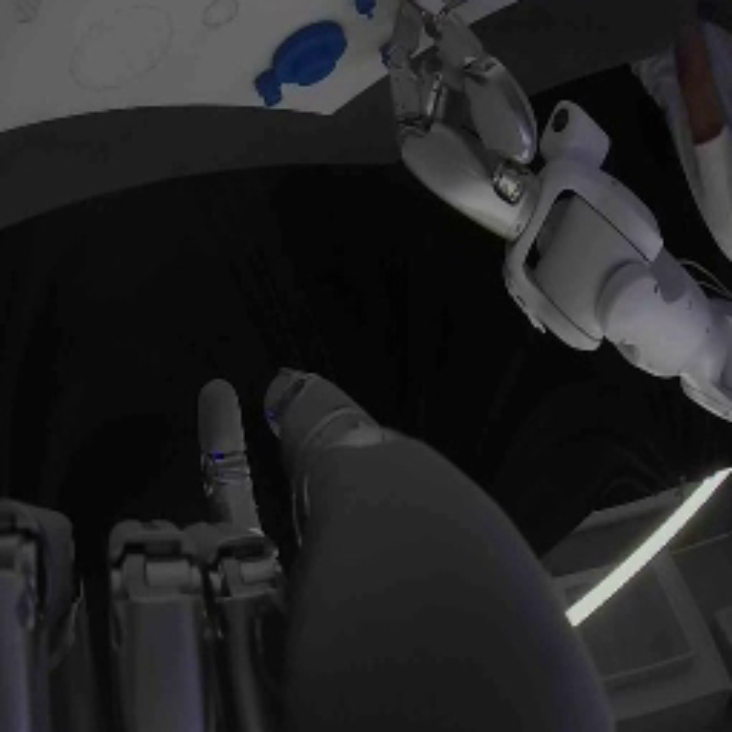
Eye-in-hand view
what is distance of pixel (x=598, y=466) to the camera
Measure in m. Around 1.248m.
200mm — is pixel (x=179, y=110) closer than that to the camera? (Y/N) N.
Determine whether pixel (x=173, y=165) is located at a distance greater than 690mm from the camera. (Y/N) N.
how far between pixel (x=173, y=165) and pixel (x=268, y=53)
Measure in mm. Around 165mm.
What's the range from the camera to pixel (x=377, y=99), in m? Around 0.493m.
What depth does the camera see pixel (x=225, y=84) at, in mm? Around 292mm.
